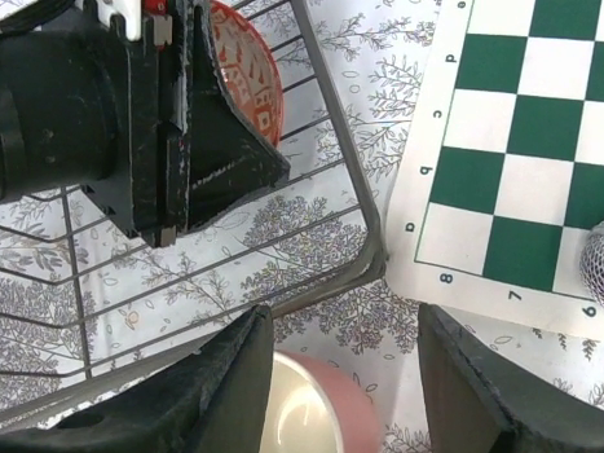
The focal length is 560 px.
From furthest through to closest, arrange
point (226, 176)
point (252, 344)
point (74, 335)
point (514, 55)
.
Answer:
point (74, 335), point (514, 55), point (226, 176), point (252, 344)

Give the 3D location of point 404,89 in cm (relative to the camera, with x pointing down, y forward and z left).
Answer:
(-8.4, 34.7, -6.4)

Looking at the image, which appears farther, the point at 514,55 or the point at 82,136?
the point at 514,55

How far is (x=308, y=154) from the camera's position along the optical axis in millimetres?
358

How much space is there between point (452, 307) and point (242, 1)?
260 mm

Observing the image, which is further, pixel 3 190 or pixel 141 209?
pixel 141 209

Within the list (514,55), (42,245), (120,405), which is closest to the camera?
(120,405)

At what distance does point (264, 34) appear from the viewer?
39.6cm

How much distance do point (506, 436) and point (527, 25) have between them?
321 mm

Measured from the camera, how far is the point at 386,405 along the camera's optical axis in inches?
11.77

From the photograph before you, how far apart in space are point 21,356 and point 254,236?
0.187 m

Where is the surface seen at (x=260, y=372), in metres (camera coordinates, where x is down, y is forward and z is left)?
(0.033, 0.128, 0.009)

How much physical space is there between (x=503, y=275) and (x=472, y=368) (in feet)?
0.702

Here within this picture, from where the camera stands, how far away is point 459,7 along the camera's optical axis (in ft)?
1.138

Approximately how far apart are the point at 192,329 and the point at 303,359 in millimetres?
135

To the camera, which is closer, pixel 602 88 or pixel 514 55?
pixel 602 88

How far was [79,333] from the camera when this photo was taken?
38.3 cm

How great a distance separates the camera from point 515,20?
0.331m

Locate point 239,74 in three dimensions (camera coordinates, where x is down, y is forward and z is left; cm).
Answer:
(-7.5, 28.4, 3.0)

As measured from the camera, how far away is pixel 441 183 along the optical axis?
319 mm

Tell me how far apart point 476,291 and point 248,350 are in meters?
0.208

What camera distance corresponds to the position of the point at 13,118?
0.185 m

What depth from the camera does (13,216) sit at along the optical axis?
17.05 inches
